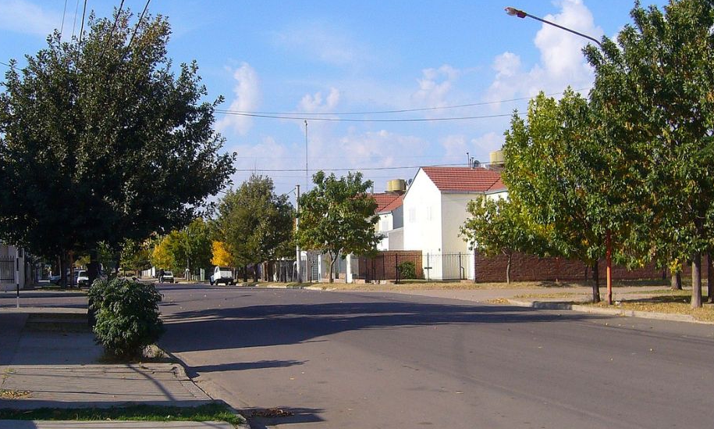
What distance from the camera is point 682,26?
71.4 feet

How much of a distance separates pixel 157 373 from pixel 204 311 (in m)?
15.6

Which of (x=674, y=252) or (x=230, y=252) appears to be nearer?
(x=674, y=252)

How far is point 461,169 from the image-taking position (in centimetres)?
5540

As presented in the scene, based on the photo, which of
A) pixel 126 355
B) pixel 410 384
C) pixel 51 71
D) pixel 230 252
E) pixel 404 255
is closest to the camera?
pixel 410 384

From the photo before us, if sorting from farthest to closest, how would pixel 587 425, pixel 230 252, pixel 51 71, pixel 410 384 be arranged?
pixel 230 252 → pixel 51 71 → pixel 410 384 → pixel 587 425

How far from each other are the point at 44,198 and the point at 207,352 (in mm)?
6517

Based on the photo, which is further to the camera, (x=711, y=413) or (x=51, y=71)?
(x=51, y=71)

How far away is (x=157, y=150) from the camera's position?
20.0m

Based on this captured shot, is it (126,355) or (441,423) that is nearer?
(441,423)

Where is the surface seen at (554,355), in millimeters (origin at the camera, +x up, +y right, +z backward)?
(-2442, 3432, -13935)

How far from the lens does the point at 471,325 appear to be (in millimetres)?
20042

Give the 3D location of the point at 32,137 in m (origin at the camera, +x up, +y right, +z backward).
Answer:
(1.91, -8.09, -19.94)

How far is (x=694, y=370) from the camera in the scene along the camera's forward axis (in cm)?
1185

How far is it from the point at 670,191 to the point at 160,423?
17.0 m

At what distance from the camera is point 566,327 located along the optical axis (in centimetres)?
1938

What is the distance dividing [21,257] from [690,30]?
42566mm

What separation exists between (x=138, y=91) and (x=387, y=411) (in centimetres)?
1399

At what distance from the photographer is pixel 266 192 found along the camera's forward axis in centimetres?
7247

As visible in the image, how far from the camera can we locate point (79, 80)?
66.5 feet

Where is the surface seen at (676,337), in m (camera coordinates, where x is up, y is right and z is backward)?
(-2.58, 6.71, -16.87)

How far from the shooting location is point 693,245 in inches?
843

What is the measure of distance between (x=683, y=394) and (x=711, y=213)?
40.3 ft
